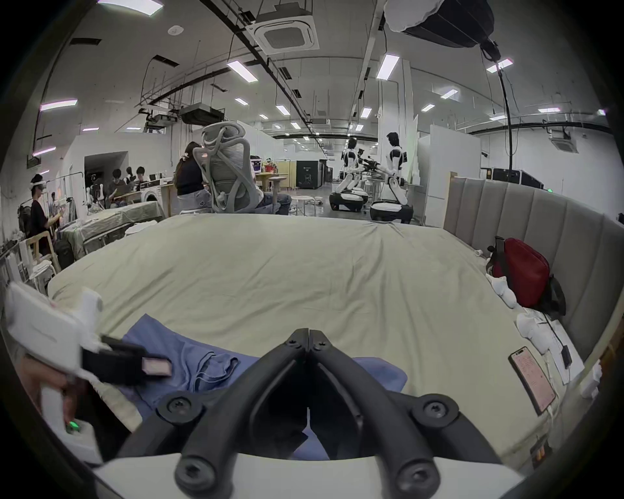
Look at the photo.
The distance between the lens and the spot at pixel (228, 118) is 567.9 centimetres.
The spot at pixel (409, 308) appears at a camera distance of 35.7 centimetres.
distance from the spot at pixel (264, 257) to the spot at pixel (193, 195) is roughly 143.9 centimetres
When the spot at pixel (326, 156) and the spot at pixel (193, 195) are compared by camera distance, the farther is the spot at pixel (326, 156).
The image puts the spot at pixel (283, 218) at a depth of 106.2 centimetres.
